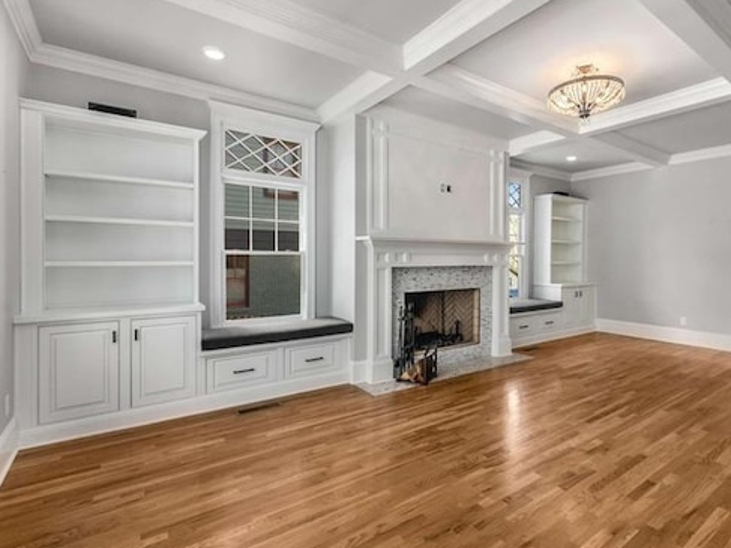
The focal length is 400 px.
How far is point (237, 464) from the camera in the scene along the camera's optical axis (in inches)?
104

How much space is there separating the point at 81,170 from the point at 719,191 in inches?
288

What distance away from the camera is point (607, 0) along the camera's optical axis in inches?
88.6

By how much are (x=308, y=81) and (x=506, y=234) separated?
9.85ft

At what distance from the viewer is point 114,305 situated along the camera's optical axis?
11.3 feet

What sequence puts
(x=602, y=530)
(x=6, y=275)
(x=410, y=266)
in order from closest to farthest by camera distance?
(x=602, y=530) < (x=6, y=275) < (x=410, y=266)

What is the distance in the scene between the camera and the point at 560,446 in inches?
104

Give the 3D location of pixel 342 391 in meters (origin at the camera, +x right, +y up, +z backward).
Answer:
(-0.19, -1.12, -3.96)

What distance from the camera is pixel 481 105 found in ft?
11.9

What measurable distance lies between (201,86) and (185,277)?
1.67 meters

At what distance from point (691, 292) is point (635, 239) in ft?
3.68

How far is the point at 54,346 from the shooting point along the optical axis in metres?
3.04

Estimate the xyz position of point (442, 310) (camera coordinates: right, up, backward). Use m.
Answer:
(1.02, -0.46, -5.16)

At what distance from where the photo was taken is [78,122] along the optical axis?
123 inches

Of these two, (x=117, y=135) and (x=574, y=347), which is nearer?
(x=117, y=135)

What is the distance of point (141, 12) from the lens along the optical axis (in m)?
2.67

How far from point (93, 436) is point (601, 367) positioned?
4.83 metres

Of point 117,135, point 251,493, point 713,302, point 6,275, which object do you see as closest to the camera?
point 251,493

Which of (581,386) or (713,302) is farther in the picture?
(713,302)

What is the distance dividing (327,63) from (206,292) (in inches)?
89.4

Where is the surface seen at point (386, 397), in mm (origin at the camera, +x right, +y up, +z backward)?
(220, -1137, -3772)

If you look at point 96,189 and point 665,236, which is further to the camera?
point 665,236

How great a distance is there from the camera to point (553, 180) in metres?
6.72
